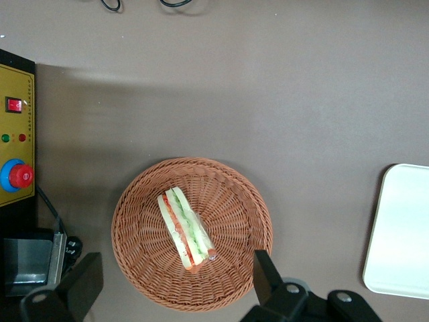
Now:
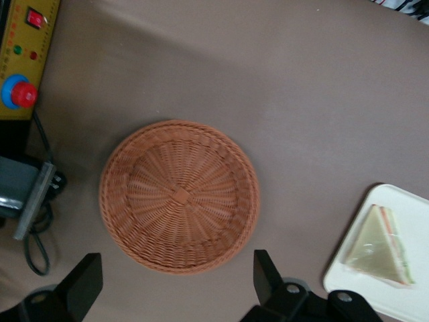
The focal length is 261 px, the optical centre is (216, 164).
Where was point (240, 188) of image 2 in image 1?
[248, 208]
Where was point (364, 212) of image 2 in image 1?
[385, 198]
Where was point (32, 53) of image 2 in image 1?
[20, 135]
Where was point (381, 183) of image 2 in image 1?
[393, 164]
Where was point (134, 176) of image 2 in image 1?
[142, 222]
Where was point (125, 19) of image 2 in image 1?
[96, 78]
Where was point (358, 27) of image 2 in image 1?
[320, 18]
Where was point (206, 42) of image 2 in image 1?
[176, 77]
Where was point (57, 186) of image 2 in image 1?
[74, 251]
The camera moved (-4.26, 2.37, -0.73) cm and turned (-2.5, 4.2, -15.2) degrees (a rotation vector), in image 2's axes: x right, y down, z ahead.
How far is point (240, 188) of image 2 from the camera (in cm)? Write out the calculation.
In image 1: (248, 208)
Lens distortion: small
Without the rotation = (248, 208) rotated by (2.5, -4.2, 15.2) degrees = (218, 201)
Parallax in x = 218 - 240 = -22 px
Pixels from centre = 218 - 216 = 2 px
Depth = (focal length · move right - pixels from centre · move ahead) / parallax = (261 · (-4.26) - 2 · (-0.73)) / (-22) = (-1111.86 - (-1.46)) / (-22) = -1110.4 / (-22) = 50.5 cm
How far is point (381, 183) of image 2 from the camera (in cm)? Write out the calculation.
In image 1: (393, 164)
Lens distortion: small
Without the rotation = (393, 164) rotated by (2.5, -4.2, 15.2) degrees = (362, 195)
Parallax in x = 362 - 381 = -19 px
Pixels from centre = 362 - 216 = 146 px
Depth = (focal length · move right - pixels from centre · move ahead) / parallax = (261 · (-4.26) - 146 · (-0.73)) / (-19) = (-1111.86 - (-106.58)) / (-19) = -1005.28 / (-19) = 52.9 cm
